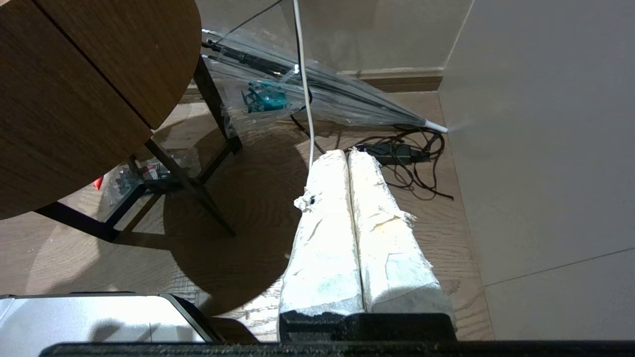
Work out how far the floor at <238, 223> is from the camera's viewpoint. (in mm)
734

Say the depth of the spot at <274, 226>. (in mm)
729

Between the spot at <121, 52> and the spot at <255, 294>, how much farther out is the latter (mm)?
404

